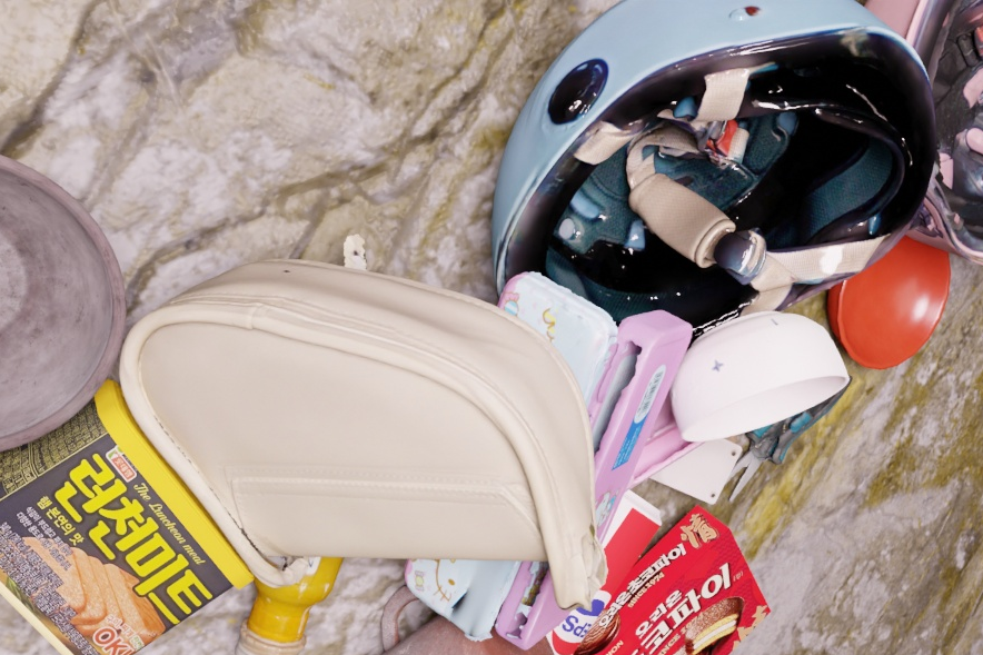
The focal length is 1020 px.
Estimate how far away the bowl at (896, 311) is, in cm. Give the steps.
Edge pixels: (835, 337), (949, 257)
Actual size ≈ 11.2 cm
Apparent size = √((949 − 835)² + (337 − 257)²) = 139 px
Depth = focal length × actual size / apparent size = 1020 × 11.2 / 139 = 82.2 cm
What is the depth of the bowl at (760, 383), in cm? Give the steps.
Edge pixels: (671, 407), (836, 346)
Actual size ≈ 10.6 cm
Apparent size = √((836 − 671)² + (407 − 346)²) = 176 px
Depth = focal length × actual size / apparent size = 1020 × 10.6 / 176 = 61.4 cm
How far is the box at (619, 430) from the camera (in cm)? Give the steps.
Edge pixels: (598, 306), (481, 639)
Actual size ≈ 20.6 cm
Apparent size = √((598 − 481)² + (639 − 306)²) = 353 px
Depth = focal length × actual size / apparent size = 1020 × 20.6 / 353 = 59.5 cm
